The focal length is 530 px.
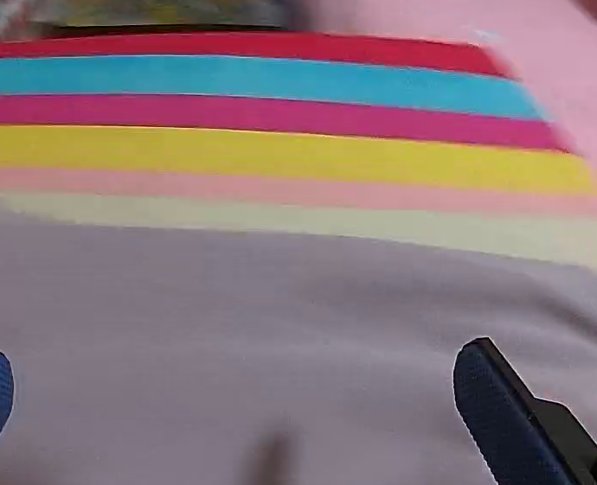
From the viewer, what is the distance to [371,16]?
735 millimetres

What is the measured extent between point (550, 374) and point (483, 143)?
6.33 inches

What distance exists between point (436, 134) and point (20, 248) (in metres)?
0.26

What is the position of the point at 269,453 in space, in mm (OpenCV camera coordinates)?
(-10, 82, 193)

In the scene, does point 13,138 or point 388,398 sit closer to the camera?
point 388,398

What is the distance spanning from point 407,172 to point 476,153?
5.6 centimetres

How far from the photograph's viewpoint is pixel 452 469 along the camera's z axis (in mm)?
193

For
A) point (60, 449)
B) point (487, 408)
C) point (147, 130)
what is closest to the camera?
point (487, 408)

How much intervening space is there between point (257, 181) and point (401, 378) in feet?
0.42

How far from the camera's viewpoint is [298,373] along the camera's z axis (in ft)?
0.71

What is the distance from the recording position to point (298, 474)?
0.19 meters

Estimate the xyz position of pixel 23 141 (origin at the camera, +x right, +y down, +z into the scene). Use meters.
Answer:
(-0.167, -0.061, 0.288)

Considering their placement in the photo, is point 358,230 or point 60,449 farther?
point 358,230

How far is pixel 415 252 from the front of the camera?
25.9 centimetres

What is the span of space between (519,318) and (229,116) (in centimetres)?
20.6

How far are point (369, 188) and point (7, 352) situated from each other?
7.93 inches

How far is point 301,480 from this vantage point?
0.19 m

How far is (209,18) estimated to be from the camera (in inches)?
42.17

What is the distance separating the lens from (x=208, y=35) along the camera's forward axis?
1.313 feet

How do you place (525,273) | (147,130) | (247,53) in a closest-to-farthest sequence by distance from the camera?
(525,273) → (147,130) → (247,53)

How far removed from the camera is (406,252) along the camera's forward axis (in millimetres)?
259

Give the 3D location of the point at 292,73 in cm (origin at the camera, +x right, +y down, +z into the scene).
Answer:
(-0.3, -12.1, 36.4)

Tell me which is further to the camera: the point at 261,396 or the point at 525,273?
the point at 525,273
